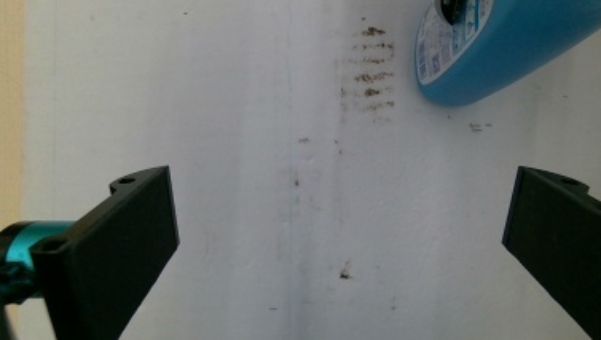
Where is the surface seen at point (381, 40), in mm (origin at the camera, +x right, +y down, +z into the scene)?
(60, -96, 255)

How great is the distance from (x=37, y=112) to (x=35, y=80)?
0.024m

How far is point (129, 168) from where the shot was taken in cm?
26.1

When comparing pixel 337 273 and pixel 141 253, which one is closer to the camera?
pixel 141 253

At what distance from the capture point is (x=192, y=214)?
0.258m

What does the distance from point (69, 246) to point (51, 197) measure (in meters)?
0.252

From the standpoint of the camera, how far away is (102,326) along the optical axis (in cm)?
6.7

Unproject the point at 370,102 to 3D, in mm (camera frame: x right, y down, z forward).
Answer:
(52, -49, 254)

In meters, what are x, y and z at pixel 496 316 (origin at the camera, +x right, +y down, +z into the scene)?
(0.143, 0.107, 0.247)

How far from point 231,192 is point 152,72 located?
0.109 meters

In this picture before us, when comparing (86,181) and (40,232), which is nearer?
(40,232)

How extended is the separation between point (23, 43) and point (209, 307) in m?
0.245

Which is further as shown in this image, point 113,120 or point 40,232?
point 113,120

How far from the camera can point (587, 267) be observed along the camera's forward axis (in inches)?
2.79

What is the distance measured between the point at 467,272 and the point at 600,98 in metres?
0.161

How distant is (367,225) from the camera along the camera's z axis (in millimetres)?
252

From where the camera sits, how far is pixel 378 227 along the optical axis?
0.252 metres

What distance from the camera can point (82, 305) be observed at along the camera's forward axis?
6.2 cm

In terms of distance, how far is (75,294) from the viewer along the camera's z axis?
0.061 meters

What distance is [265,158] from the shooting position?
0.842 ft

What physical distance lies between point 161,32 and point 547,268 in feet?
0.905
